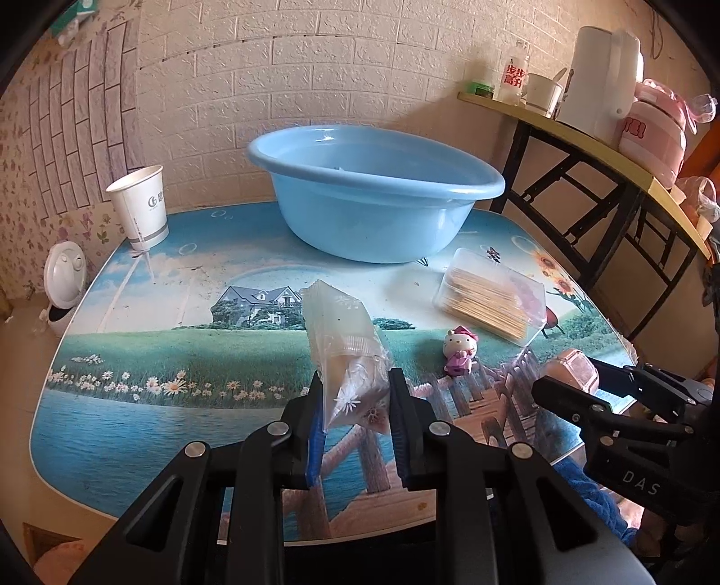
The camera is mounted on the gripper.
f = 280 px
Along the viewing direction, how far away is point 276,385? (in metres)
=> 0.156 m.
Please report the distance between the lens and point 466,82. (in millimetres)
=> 526 mm.
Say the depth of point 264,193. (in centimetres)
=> 71.1 cm.
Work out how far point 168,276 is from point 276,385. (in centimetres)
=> 16.2 cm.
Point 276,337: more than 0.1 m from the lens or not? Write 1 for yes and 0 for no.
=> 1
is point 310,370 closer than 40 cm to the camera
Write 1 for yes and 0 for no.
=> 1
